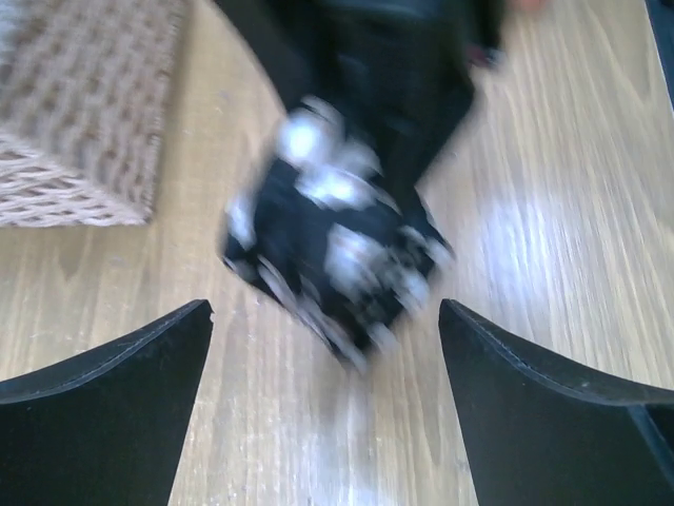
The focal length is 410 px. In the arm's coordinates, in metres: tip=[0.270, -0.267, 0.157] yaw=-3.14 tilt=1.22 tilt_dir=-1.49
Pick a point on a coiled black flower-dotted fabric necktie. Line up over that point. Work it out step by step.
Coiled black flower-dotted fabric necktie: pixel (319, 237)
Where the gripper would land: (322, 310)
Offset right in the image: about 0.007 m
Offset up in the image: about 0.015 m
Image right, in the arm's axes = (cos(yaw), sin(yaw)) = (cos(-3.14), sin(-3.14)) = (-1.000, -0.002)
Image up, in the arm's axes = (-sin(yaw), cos(yaw)) = (0.002, -1.000)
Move = offset right * image right + offset up * image up = 0.007 * (-1.000, -0.002) + 0.015 * (0.002, -1.000) = (-0.007, -0.015) m
New position = tip + move = (0.270, -0.267) + (-0.007, -0.015) = (0.263, -0.282) m
Length of the move = sqrt((-0.007)^2 + (-0.015)^2) = 0.017 m
Lined up before moving (within 0.02 m)? 0.017 < 0.02, so yes
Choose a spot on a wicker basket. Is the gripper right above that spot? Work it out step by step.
Wicker basket: pixel (87, 63)
Where the gripper would land: (322, 310)
Offset right in the image: about -0.172 m
Offset up in the image: about 0.181 m
Image right, in the arm's axes = (cos(yaw), sin(yaw)) = (cos(-3.14), sin(-3.14)) = (-1.000, -0.002)
Image up, in the arm's axes = (-sin(yaw), cos(yaw)) = (0.002, -1.000)
Move = offset right * image right + offset up * image up = -0.172 * (-1.000, -0.002) + 0.181 * (0.002, -1.000) = (0.172, -0.181) m
New position = tip + move = (0.270, -0.267) + (0.172, -0.181) = (0.442, -0.448) m
Length of the move = sqrt(0.172^2 + (-0.181)^2) = 0.250 m
Lined up (within 0.02 m)? 0.250 >= 0.02, so no
